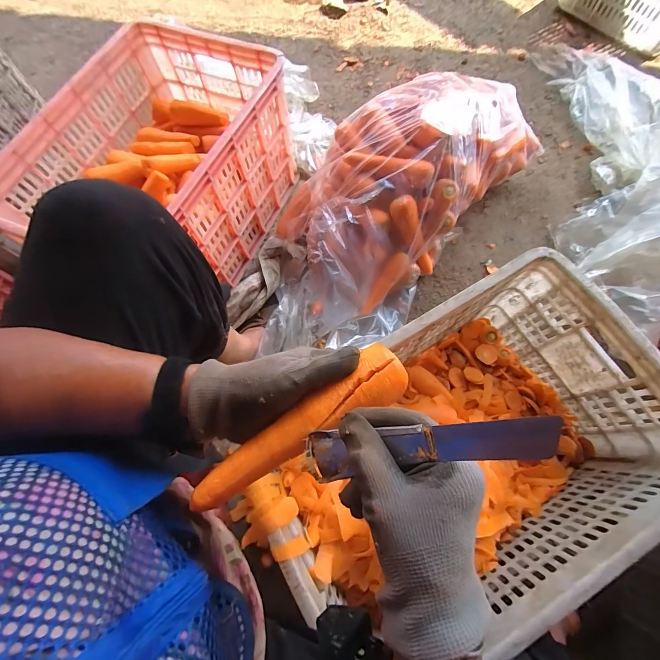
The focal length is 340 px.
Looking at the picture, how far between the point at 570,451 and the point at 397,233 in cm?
48.7

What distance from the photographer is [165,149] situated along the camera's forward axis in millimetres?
721

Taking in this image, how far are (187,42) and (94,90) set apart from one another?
20.9 centimetres

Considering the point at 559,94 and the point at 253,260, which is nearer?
the point at 253,260

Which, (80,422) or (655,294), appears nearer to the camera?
(80,422)

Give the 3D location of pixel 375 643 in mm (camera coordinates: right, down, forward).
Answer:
(29, 199, 216)

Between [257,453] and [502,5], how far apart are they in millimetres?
1449

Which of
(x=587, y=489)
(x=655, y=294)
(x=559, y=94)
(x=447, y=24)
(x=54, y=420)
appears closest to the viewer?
(x=54, y=420)

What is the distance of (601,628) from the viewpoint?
0.543 m

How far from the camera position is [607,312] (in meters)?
0.456

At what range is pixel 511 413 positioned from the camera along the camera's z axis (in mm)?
560

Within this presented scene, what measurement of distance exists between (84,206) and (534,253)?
539 mm

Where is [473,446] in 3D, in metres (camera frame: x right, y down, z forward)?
(0.080, 0.065, 0.190)

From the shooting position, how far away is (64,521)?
0.204 metres

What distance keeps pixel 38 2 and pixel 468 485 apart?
190.2cm

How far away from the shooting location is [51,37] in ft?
3.605

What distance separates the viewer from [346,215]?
0.636 m

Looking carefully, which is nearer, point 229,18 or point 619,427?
point 619,427

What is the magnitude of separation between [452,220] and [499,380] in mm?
316

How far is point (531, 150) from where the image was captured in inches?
29.78

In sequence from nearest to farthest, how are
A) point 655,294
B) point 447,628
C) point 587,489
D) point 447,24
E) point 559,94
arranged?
point 447,628, point 587,489, point 655,294, point 559,94, point 447,24

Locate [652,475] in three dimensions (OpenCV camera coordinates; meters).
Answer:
(0.425, 0.192, 0.448)

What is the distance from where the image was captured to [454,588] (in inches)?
7.19
